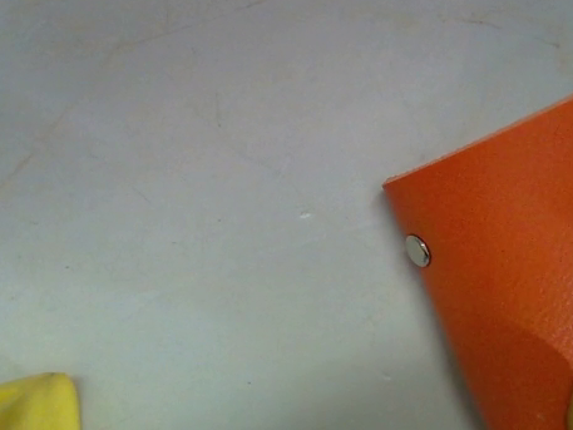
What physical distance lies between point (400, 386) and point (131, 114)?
2.96 inches

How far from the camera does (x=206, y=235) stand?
3.79 inches

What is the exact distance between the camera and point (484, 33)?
0.315 feet

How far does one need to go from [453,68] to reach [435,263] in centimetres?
3.9

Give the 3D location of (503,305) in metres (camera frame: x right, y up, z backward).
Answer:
(0.039, -0.016, -0.086)

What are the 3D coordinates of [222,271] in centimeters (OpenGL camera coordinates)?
(-1.2, -1.1, -9.7)

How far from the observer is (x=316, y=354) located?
0.320 feet

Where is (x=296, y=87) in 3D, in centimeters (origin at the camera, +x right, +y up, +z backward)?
(0.2, 2.5, -9.6)

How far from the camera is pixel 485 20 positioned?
96mm

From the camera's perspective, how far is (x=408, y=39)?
0.315 feet

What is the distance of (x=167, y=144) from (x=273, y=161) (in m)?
0.021

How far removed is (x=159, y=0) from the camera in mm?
95

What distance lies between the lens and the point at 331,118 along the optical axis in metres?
0.096

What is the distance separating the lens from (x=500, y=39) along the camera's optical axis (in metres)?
0.096

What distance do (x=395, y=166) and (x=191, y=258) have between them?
4.4 cm

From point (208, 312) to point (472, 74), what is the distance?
0.231 ft

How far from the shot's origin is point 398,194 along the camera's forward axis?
3.65 inches

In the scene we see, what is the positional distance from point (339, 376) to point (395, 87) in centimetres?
5.8
